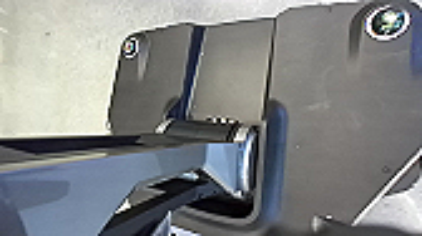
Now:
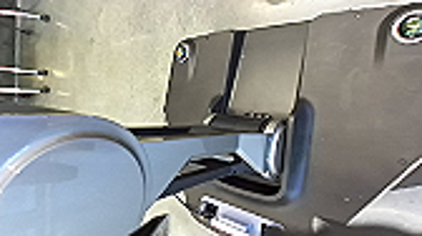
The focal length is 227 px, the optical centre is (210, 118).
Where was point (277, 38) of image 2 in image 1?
[241, 35]
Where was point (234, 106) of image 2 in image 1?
[195, 110]
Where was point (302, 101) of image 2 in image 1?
[273, 104]
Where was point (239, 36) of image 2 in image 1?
[199, 30]
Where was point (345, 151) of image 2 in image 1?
[323, 161]
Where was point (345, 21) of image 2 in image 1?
[314, 16]
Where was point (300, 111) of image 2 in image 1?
[271, 115]
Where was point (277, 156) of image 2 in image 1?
[249, 170]
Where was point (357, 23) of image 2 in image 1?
[328, 18]
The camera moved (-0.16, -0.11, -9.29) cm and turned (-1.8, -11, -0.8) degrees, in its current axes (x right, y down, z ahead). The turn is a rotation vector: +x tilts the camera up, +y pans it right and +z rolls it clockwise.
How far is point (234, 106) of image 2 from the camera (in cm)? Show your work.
Match in image 1: (195, 110)
Lens distortion: small
With the camera's turn undone = (195, 110) rotated by (1.8, 11, 0.8) degrees = (239, 103)
Disparity in x = 239 - 234 = 5 px, too small to triangulate
Depth by eye ≈ 61.4 cm
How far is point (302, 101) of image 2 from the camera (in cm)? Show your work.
Match in image 1: (273, 104)
Lens distortion: small
With the camera's turn undone = (273, 104) rotated by (1.8, 11, 0.8) degrees = (324, 97)
Disparity in x = 324 - 302 = 22 px
Pixels from centre = 324 - 210 = 114 px
Depth = (focal length × move right - pixels from centre × move ahead) / disparity = (227 × (-0.16) - 114 × (-9.29)) / 22 = (-36.32 - (-1059.06)) / 22 = 1022.74 / 22 = 46.5 cm
